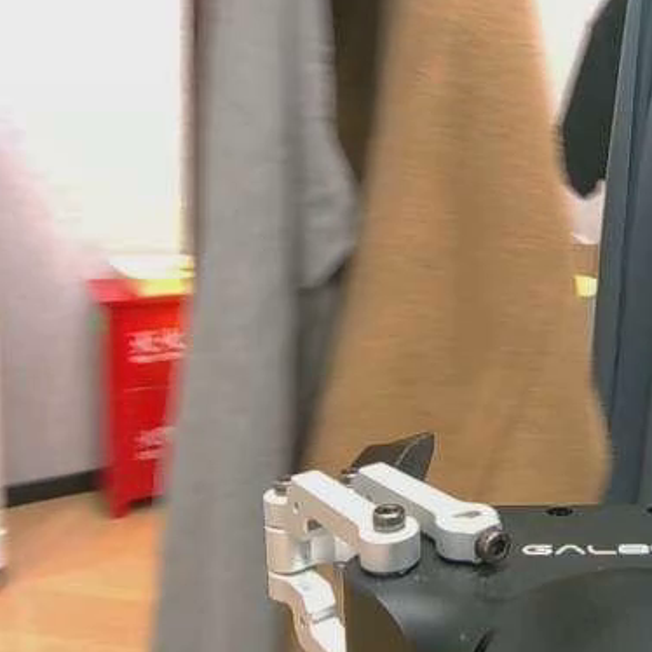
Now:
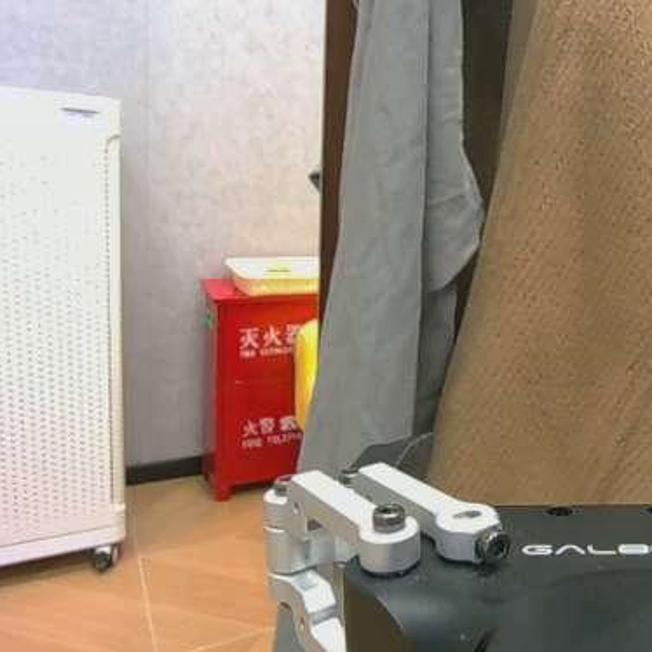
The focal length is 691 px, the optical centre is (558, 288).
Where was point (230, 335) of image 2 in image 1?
[122, 340]
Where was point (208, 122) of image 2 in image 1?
[88, 111]
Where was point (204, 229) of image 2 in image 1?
[89, 226]
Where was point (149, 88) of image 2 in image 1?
[15, 72]
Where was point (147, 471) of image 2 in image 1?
[31, 490]
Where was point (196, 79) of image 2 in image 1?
[71, 64]
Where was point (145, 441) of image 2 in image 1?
[28, 458]
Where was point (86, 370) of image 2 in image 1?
out of view
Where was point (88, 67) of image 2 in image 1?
out of view
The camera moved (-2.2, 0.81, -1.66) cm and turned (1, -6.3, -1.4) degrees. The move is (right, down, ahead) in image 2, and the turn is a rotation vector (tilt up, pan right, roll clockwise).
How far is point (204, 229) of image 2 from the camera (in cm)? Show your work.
In image 1: (89, 226)
Lens distortion: small
With the camera's turn undone = (89, 226) rotated by (-1, 6.3, 1.4) degrees = (195, 232)
Shift in x = 195 - 204 = -9 px, too small to triangulate
Estimated depth ~ 178.7 cm
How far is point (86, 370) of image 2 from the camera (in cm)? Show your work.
In image 1: out of view, so can't triangulate
Estimated depth ~ 136.3 cm
